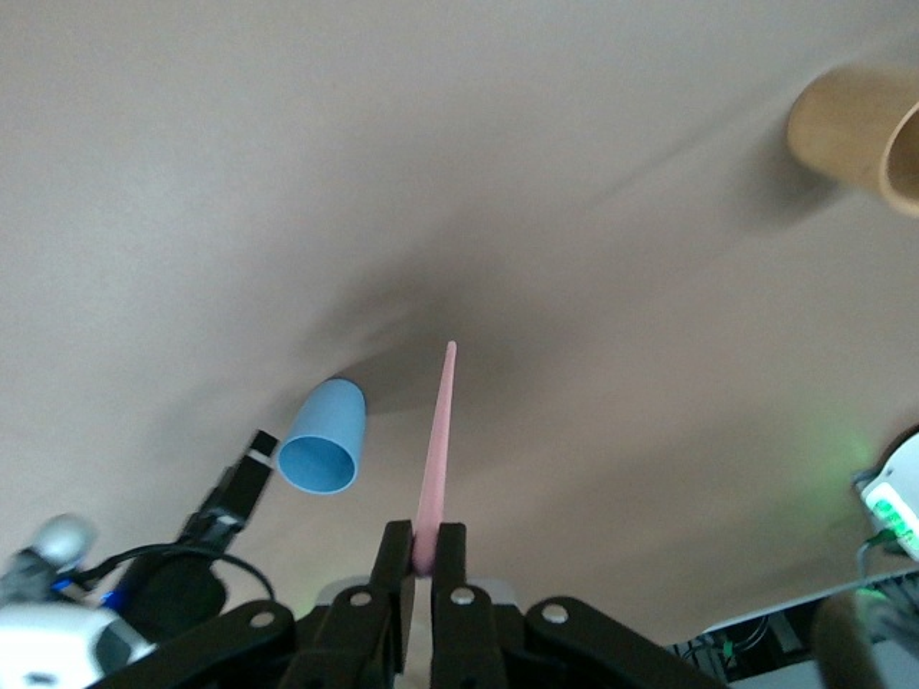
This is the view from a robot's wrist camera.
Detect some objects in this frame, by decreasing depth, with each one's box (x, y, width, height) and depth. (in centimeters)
blue cup: [277, 379, 89, 116]; 56.4 cm
brown cardboard tube: [787, 66, 132, 151]; 37.4 cm

